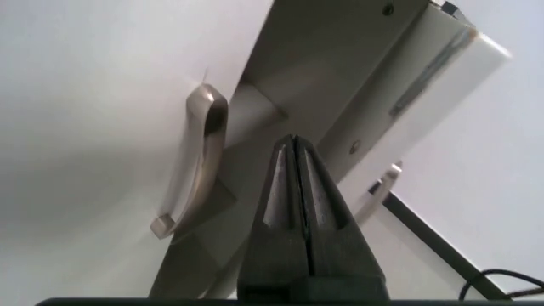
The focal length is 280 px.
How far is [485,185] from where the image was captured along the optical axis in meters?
0.992

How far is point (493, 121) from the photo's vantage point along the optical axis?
90.8 cm

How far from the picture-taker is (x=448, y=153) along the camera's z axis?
103.1 cm

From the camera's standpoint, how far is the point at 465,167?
3.325ft

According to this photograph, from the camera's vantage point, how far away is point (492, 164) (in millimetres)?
956

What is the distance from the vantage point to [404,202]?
3.618ft

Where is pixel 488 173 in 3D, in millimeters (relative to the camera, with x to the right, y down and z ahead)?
(793, 64, 976)

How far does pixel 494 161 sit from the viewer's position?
3.129 feet

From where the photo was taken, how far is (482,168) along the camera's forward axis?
983 mm

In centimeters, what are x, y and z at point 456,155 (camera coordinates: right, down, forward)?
(70.3, 0.0, 101.9)

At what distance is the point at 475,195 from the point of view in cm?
100.7
